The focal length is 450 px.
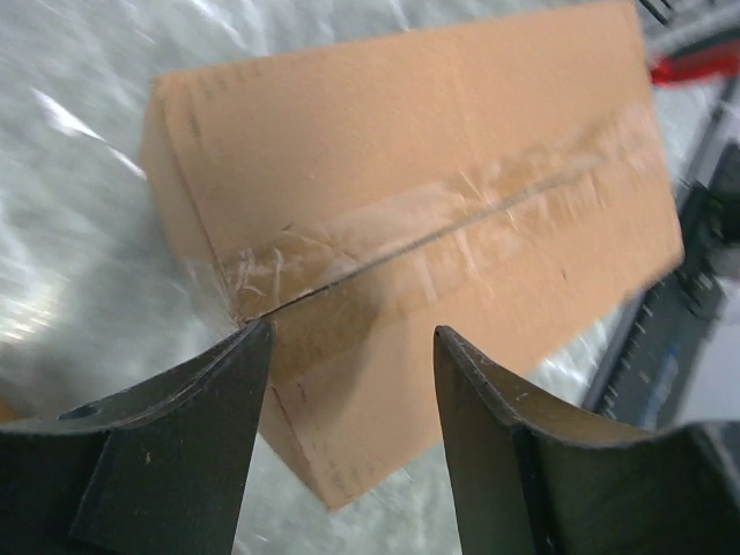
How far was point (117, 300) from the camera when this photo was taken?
223 mm

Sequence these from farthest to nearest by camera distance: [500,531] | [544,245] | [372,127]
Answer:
[544,245] > [372,127] > [500,531]

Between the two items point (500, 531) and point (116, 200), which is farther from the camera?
point (116, 200)

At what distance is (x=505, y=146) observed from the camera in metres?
0.204

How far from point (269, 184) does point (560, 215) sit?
14.7 centimetres

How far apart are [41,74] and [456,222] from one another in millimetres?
201

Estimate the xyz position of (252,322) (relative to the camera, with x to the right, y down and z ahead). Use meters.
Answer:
(-0.036, 0.013, 0.142)

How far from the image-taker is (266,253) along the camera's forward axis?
5.89 inches

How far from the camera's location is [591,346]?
1.350 feet

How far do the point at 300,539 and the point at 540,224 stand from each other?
0.230 metres

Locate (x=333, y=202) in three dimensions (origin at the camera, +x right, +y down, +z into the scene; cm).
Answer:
(-1.2, -2.8, 16.2)

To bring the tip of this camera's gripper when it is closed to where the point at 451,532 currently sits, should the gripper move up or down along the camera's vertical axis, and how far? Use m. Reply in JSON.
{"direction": "down", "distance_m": 0.170}

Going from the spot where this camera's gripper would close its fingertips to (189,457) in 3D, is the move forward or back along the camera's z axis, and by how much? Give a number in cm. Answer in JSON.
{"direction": "back", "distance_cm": 6.4}

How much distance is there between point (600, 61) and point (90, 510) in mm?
282

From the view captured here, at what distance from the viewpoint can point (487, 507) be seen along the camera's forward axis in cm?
8.1

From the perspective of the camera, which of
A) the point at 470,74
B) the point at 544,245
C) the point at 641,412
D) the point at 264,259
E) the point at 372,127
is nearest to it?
the point at 264,259

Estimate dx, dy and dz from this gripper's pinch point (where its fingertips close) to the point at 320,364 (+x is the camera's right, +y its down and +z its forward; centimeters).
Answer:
(-1.1, 1.2, 1.0)

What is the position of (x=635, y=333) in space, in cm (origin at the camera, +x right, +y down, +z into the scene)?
(26.6, 5.3, 44.7)

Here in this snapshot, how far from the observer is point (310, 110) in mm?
158

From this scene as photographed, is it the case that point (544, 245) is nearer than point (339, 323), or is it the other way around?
point (339, 323)

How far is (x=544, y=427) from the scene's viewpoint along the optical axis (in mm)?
70

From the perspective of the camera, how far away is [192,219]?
0.146 m

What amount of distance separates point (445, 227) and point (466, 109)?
0.053 metres

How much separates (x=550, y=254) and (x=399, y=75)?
111mm

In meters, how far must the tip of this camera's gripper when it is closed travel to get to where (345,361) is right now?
0.019

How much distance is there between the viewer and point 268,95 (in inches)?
5.93
